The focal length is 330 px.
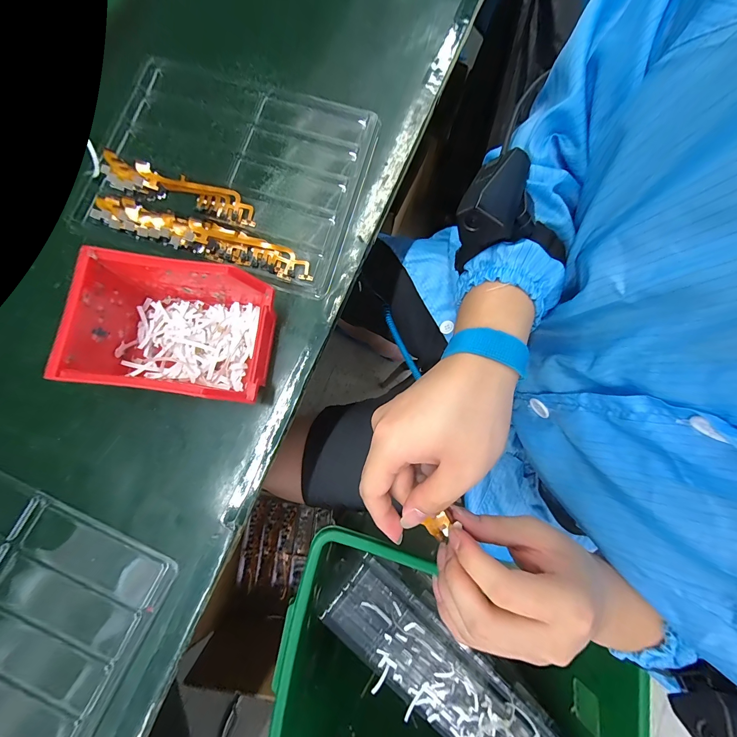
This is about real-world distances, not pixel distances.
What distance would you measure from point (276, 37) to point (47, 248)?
0.358 metres

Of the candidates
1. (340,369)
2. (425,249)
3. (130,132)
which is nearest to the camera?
(130,132)

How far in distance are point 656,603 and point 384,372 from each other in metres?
0.872

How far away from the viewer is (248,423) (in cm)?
30.8

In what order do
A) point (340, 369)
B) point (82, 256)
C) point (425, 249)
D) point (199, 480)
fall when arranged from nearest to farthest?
point (82, 256)
point (199, 480)
point (425, 249)
point (340, 369)

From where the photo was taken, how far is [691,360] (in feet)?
0.538

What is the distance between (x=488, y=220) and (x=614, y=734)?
696mm

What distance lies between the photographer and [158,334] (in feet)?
1.026

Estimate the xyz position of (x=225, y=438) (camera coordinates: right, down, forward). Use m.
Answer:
(-0.134, 0.065, 0.306)

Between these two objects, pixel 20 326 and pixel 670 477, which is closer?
pixel 670 477

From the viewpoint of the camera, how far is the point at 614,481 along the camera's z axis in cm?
22.1

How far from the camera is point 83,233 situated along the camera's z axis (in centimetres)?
33.8

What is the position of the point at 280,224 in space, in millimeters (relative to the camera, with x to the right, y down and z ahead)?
(-92, -151, 342)

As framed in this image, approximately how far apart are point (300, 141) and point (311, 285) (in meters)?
0.173

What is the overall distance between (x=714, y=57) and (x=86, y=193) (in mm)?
489

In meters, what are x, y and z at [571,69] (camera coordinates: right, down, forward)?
(0.129, -0.190, 0.207)

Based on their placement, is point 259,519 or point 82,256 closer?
point 82,256

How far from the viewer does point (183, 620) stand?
0.274 m

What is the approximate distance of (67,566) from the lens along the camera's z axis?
279 mm

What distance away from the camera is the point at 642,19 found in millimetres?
172

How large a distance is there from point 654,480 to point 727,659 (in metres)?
0.103

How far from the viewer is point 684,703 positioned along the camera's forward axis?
20.9 centimetres

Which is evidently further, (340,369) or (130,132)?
(340,369)
